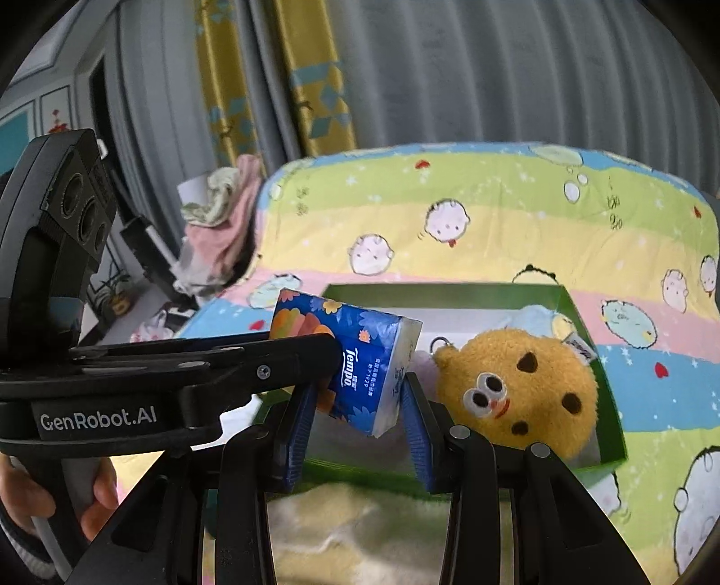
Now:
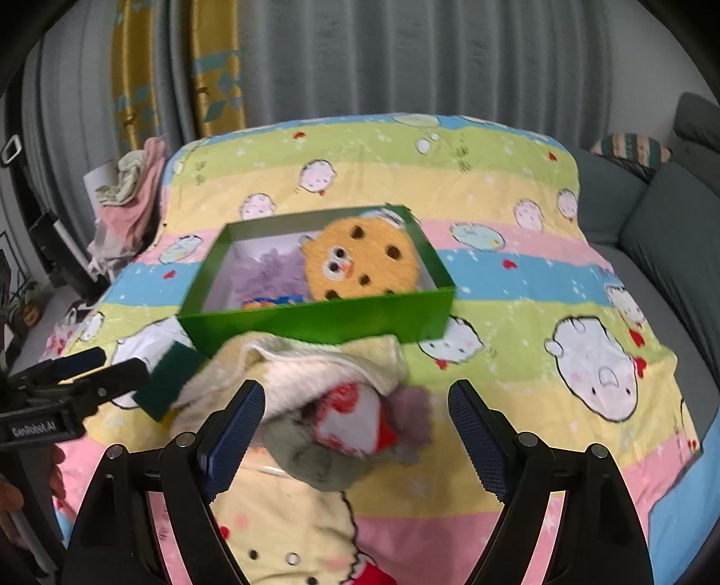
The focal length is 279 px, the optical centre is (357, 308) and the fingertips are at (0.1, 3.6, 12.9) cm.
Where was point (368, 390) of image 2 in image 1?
out of view
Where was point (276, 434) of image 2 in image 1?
out of view
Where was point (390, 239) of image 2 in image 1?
[572, 381]
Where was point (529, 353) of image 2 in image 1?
[659, 510]
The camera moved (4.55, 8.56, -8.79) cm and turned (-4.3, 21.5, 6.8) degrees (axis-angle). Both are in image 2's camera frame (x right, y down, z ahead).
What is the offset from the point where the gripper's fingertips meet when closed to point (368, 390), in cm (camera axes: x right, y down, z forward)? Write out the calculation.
In image 1: out of view, so can't triangulate
Estimated depth ~ 18.7 cm
Right of the camera ~ 0.8 cm
Down from the camera ~ 5.7 cm
Offset = (right, down, depth) - fingertips = (0.8, 5.7, 18.7) - (0.1, 3.6, 12.9) = (0.7, 2.1, 5.8) cm
Between the fingers? no
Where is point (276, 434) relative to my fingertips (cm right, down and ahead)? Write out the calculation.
In image 1: out of view, so can't triangulate
Estimated depth ~ 17.5 cm
Right of the camera ~ -5.6 cm
Down from the camera ~ 8.9 cm
Offset = (right, down, depth) - fingertips = (-5.6, 8.9, 17.5) - (0.1, 3.6, 12.9) = (-5.7, 5.3, 4.6) cm
Between the fingers? no
